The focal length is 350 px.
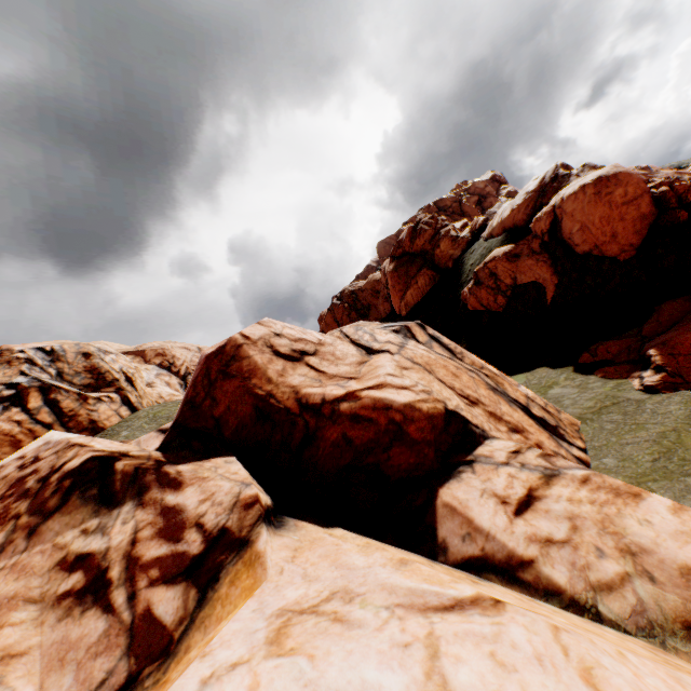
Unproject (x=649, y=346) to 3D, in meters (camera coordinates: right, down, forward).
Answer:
(13.05, 0.02, 14.84)

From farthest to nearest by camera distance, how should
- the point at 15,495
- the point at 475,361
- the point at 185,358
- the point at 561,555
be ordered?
the point at 185,358, the point at 475,361, the point at 15,495, the point at 561,555

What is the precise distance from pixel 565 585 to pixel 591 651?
2620 mm

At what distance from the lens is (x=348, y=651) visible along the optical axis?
110 inches

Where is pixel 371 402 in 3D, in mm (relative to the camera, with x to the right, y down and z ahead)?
(594, 1273, 7758)

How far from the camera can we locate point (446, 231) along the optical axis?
1523 inches

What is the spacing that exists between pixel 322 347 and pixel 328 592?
22.8ft

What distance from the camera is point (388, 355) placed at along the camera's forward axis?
32.8ft

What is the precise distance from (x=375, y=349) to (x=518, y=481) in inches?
216

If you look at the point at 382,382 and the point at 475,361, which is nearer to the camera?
the point at 382,382

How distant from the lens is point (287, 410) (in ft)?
26.1

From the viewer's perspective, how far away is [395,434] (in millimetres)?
7367

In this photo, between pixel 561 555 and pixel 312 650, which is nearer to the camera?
pixel 312 650

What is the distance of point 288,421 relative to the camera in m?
7.78

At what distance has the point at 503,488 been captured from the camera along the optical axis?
654 centimetres

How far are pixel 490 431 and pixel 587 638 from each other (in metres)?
6.08

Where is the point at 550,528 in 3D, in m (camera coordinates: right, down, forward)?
(3.32, 2.97, 5.61)

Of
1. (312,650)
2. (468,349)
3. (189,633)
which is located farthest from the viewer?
(468,349)

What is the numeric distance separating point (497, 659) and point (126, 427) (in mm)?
45581

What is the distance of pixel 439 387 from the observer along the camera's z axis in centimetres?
930

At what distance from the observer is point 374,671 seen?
2604 mm

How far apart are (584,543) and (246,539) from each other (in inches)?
201
